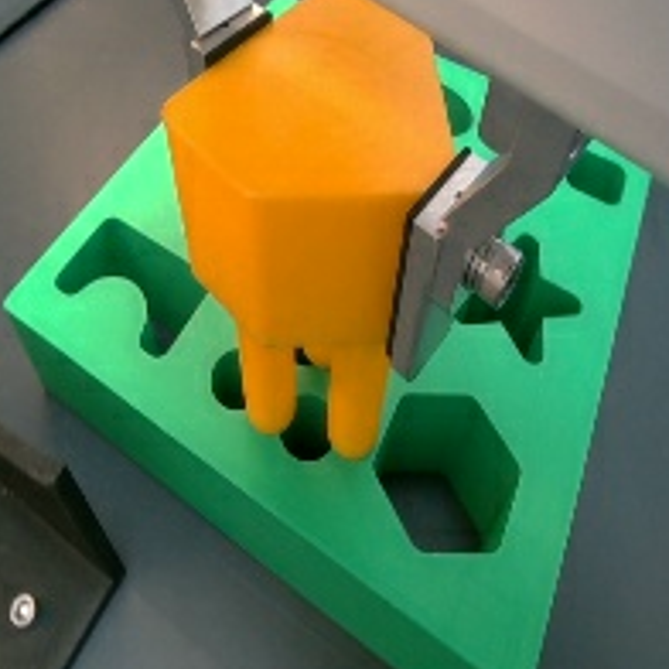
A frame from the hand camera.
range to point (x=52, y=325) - 213 millimetres
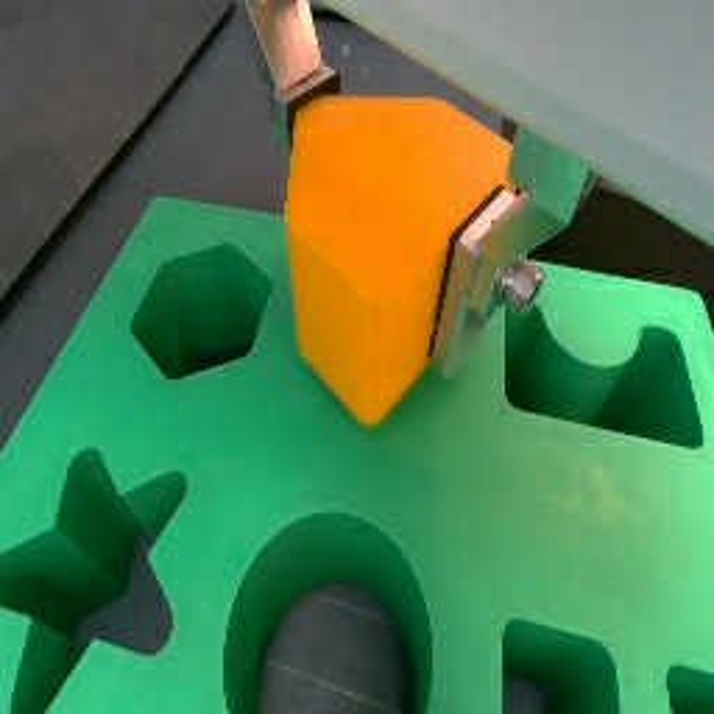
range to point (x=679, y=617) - 113 millimetres
